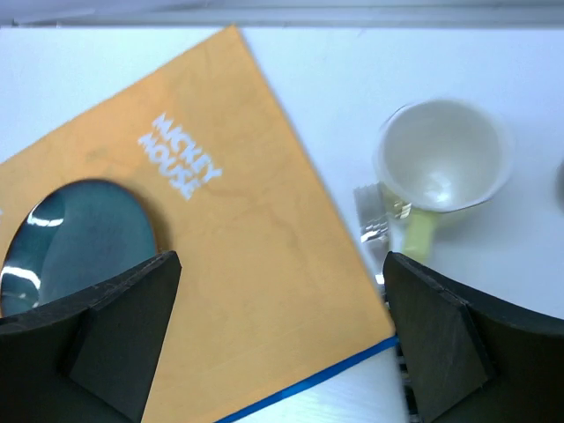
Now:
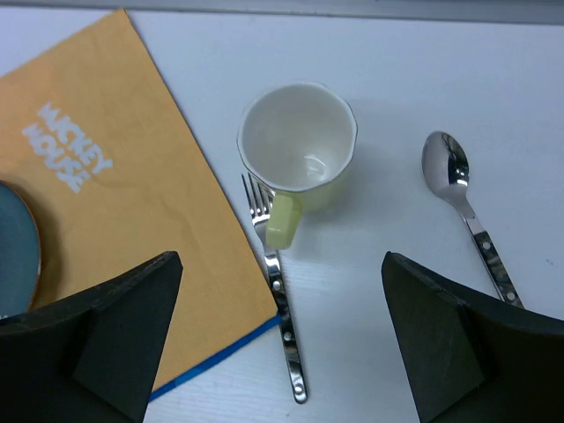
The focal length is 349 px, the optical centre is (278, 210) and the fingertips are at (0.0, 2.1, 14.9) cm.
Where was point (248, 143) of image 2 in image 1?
[393, 158]
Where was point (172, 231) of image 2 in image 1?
[280, 242]
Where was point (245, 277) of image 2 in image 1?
[356, 294]
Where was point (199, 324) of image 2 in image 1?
[307, 338]
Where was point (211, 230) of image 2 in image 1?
[319, 244]
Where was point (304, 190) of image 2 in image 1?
[451, 210]
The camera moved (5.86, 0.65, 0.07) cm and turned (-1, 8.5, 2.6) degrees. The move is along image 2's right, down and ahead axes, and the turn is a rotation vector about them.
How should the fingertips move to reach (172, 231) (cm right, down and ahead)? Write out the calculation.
Match in image 1: (280, 242)
Lens distortion: small
Without the rotation = (280, 242) rotated by (1, -8.5, -2.6) degrees = (229, 237)
Shift in x = 229 - 172 = 57 px
Pixels from centre = 229 - 278 = -49 px
Depth = (focal length · move right - pixels from centre · move ahead) / shift = (349 · 5.86 - (-49) · 0.07) / 57 = (2045.14 - (-3.43)) / 57 = 2048.57 / 57 = 35.9 cm
Right of the camera ≈ -11.1 cm
Down from the camera ≈ 2.2 cm
From the fingertips = (right, down, depth) - fingertips = (-11.1, 2.2, 35.9) - (0.0, 2.1, 14.9) = (-11.1, 0.1, 21.0) cm
Between the fingers? no
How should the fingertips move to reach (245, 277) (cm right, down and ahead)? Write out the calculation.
Match in image 1: (356, 294)
Lens distortion: small
Without the rotation = (356, 294) rotated by (1, -8.5, -2.6) degrees = (306, 283)
Shift in x = 306 - 245 = 61 px
Pixels from centre = 306 - 278 = 28 px
Depth = (focal length · move right - pixels from centre · move ahead) / shift = (349 · 5.86 - 28 · 0.07) / 61 = (2045.14 - 1.96) / 61 = 2043.18 / 61 = 33.5 cm
Right of the camera = (x - centre x) · depth / focal length = (245 - 278) · 33.5 / 349 = -3.2 cm
Down from the camera = (y - centre y) · depth / focal length = (277 - 210) · 33.5 / 349 = 6.4 cm
From the fingertips = (right, down, depth) - fingertips = (-3.2, 6.4, 33.5) - (0.0, 2.1, 14.9) = (-3.2, 4.3, 18.6) cm
Between the fingers? no
